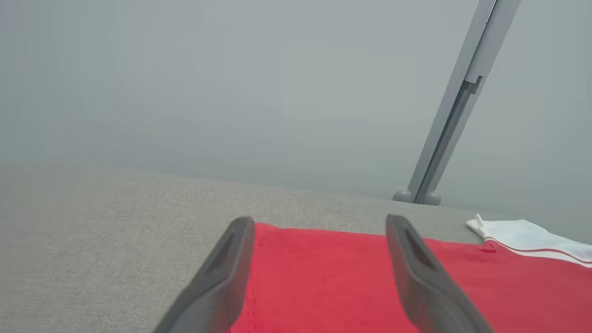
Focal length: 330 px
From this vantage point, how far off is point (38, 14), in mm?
549 mm from the camera.
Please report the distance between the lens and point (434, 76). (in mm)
615 mm.
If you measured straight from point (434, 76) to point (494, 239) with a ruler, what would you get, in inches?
Straight line: 14.3 in.
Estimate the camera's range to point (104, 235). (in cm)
Point (104, 235) sits about 28.3 cm away.
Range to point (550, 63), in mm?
About 606 mm.
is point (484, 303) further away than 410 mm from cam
No.
